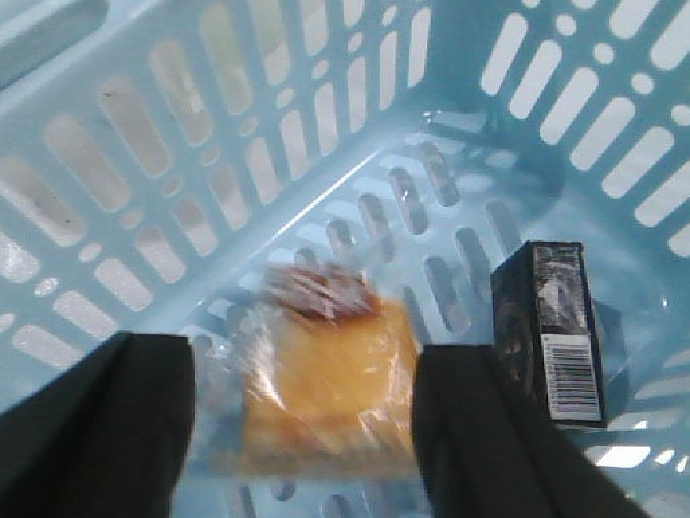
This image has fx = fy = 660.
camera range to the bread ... 10.0 inches.
